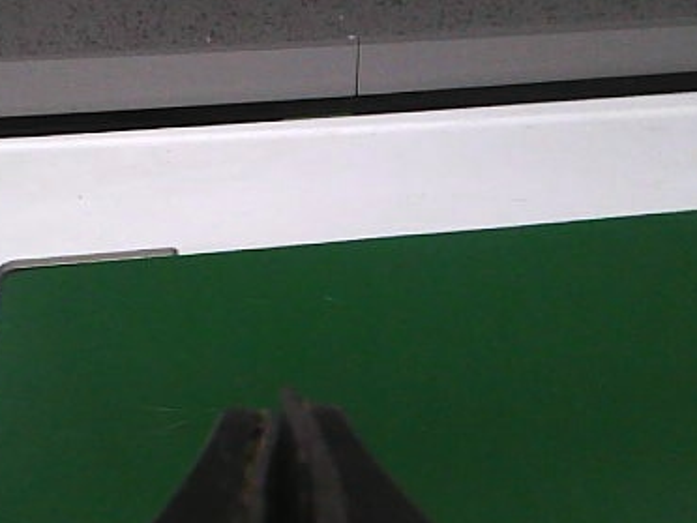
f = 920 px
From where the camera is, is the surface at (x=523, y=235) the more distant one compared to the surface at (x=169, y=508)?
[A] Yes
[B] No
A

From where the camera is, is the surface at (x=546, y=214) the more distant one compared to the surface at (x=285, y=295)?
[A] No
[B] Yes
B

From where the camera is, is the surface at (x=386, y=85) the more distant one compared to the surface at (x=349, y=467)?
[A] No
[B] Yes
B

